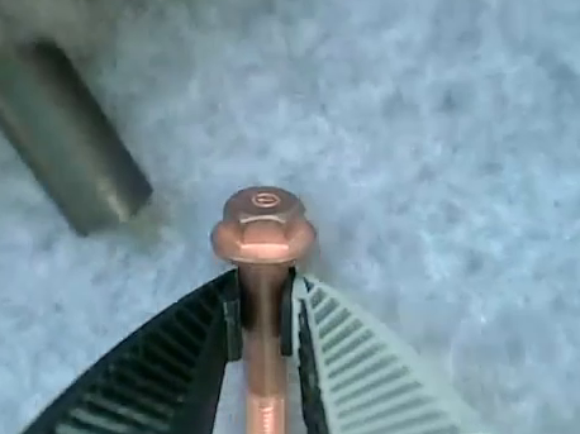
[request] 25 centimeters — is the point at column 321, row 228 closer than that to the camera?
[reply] Yes.
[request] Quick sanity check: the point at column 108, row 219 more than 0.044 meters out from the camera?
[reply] Yes.
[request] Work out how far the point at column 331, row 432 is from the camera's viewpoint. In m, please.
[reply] 0.083 meters or so.
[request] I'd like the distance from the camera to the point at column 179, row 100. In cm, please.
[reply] I'd say 11.1 centimeters.
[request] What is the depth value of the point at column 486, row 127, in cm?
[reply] I'd estimate 11.0 centimeters.
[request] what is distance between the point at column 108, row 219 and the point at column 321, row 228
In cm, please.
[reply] My estimate is 4.2 centimeters.
